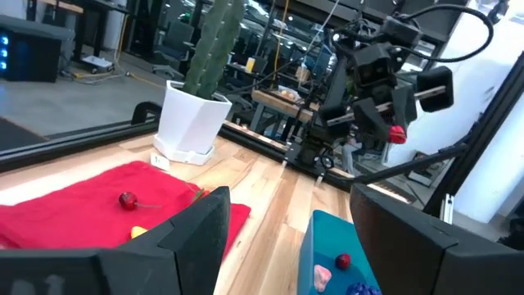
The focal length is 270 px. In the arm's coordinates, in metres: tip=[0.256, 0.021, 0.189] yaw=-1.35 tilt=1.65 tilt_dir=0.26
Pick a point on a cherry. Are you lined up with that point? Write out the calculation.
Cherry: pixel (342, 261)
Spot straight below the gripper: below the picture
Gap right in the picture ≈ 0.190 m
Gap up in the picture ≈ 0.254 m
Picture right, in the arm's axes = (cos(yaw), sin(yaw)) = (cos(-1.35), sin(-1.35)) = (0.219, -0.976)
Picture up, in the arm's axes = (-sin(yaw), cos(yaw)) = (0.976, 0.219)
Move = gap right × picture right + gap up × picture up = 0.190 × (0.219, -0.976) + 0.254 × (0.976, 0.219) = (0.290, -0.130) m
Target = tip + move = (0.256, 0.021) + (0.290, -0.130) = (0.546, -0.109) m
Distance to move = √(0.290² + (-0.130)²) = 0.318 m
Lined up (within 0.02 m)? 0.318 ≥ 0.02, so no
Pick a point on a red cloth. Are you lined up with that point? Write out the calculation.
Red cloth: pixel (75, 218)
Spot straight below the gripper: below the picture
Gap right in the picture ≈ -0.174 m
Gap up in the picture ≈ 0.177 m
Picture right, in the arm's axes = (cos(yaw), sin(yaw)) = (cos(-1.35), sin(-1.35)) = (0.219, -0.976)
Picture up, in the arm's axes = (-sin(yaw), cos(yaw)) = (0.976, 0.219)
Move = gap right × picture right + gap up × picture up = -0.174 × (0.219, -0.976) + 0.177 × (0.976, 0.219) = (0.135, 0.209) m
Target = tip + move = (0.256, 0.021) + (0.135, 0.209) = (0.391, 0.230) m
Distance to move = √(0.135² + 0.209²) = 0.249 m
Lined up (within 0.02 m)? 0.249 ≥ 0.02, so no
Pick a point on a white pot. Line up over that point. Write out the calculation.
White pot: pixel (193, 115)
Spot straight below the gripper: below the picture
Gap right in the picture ≈ -0.130 m
Gap up in the picture ≈ 0.410 m
Picture right, in the arm's axes = (cos(yaw), sin(yaw)) = (cos(-1.35), sin(-1.35)) = (0.219, -0.976)
Picture up, in the arm's axes = (-sin(yaw), cos(yaw)) = (0.976, 0.219)
Move = gap right × picture right + gap up × picture up = -0.130 × (0.219, -0.976) + 0.410 × (0.976, 0.219) = (0.372, 0.217) m
Target = tip + move = (0.256, 0.021) + (0.372, 0.217) = (0.628, 0.238) m
Distance to move = √(0.372² + 0.217²) = 0.431 m
Lined up before moving (within 0.02 m)? 0.431 ≥ 0.02, so no
